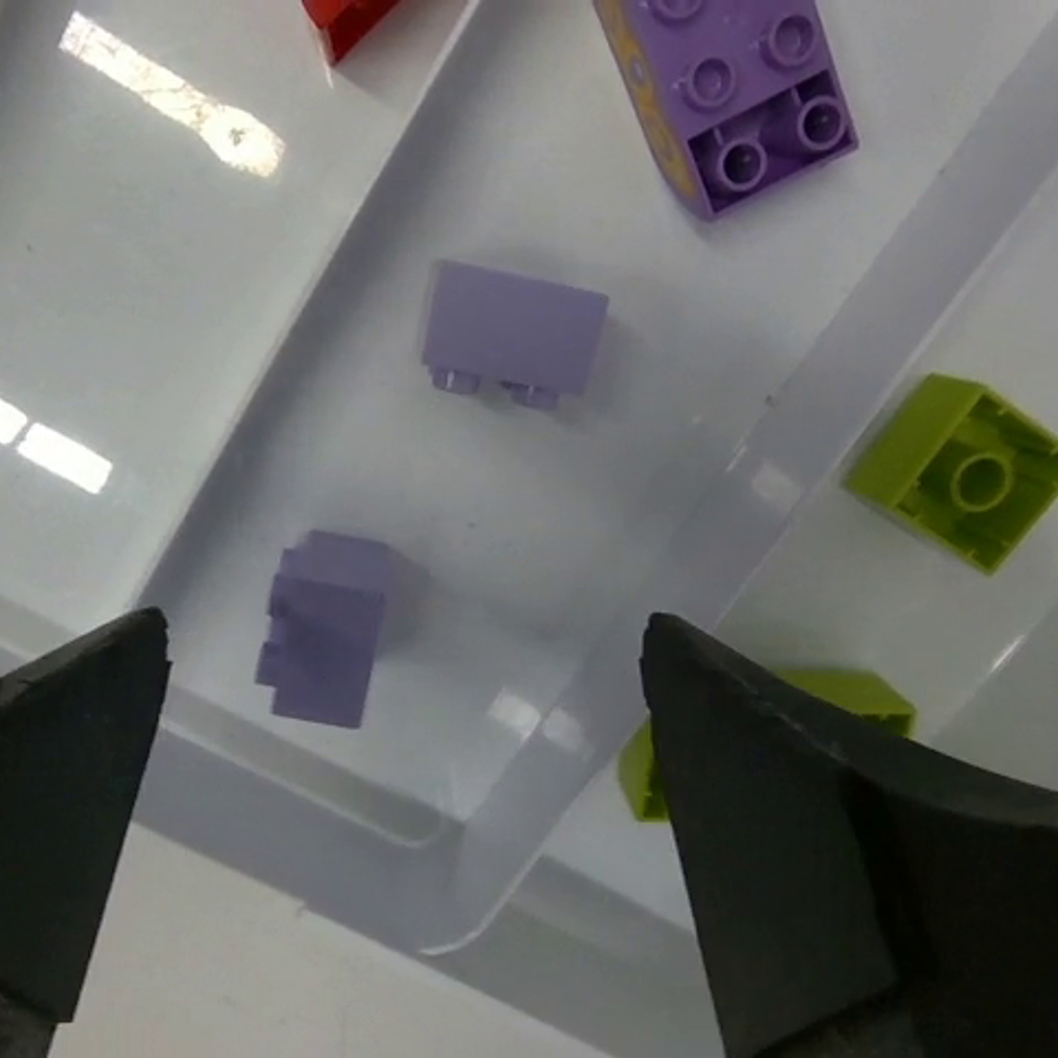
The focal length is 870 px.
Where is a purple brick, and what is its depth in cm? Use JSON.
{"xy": [333, 585], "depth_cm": 17.4}
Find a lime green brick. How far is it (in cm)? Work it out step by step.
Position in the image: (959, 463)
Endpoints: (921, 532), (1011, 405)
Size in the image = √((1011 − 921)² + (532 − 405)²) = 156 px
Actual size ≈ 3.2 cm
Distance from the camera = focal length × actual size / size in the image = 870 × 3.2 / 156 = 17.8 cm
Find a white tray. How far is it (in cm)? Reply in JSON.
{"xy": [113, 276], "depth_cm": 18.3}
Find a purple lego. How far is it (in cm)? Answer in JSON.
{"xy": [730, 78], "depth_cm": 15.7}
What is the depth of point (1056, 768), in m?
0.198
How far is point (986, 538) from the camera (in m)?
0.194
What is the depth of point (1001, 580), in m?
0.217
